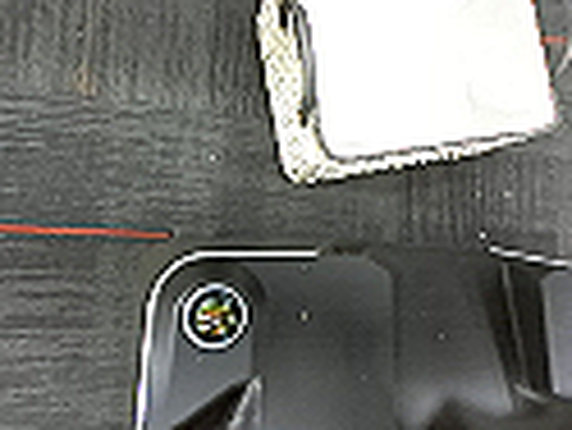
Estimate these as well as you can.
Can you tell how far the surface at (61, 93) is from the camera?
About 591 mm
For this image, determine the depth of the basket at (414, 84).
About 535 mm
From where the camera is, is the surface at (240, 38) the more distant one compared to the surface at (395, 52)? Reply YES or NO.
YES
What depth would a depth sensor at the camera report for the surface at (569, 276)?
About 462 mm
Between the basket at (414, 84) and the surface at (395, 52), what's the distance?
About 48 mm
